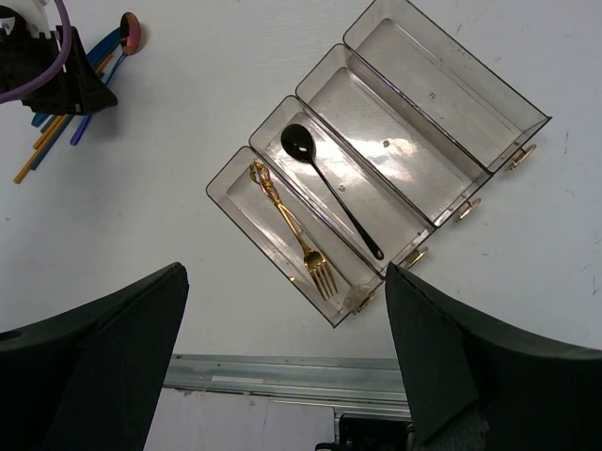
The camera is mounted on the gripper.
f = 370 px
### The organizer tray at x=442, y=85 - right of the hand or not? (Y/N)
Y

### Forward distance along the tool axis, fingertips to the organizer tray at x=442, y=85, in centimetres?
34.1 centimetres

